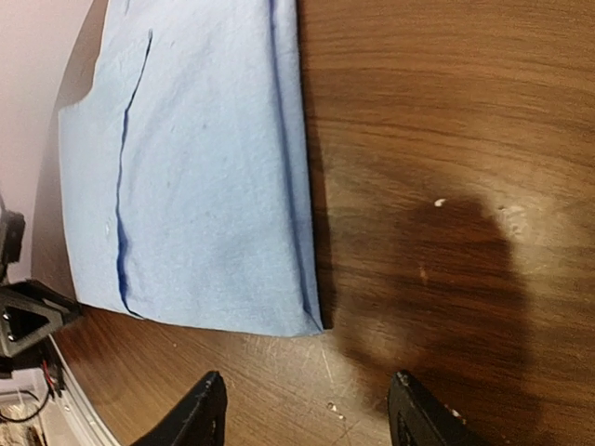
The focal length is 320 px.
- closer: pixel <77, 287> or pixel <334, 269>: pixel <334, 269>
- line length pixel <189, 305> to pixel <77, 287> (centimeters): 19
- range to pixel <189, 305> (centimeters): 14
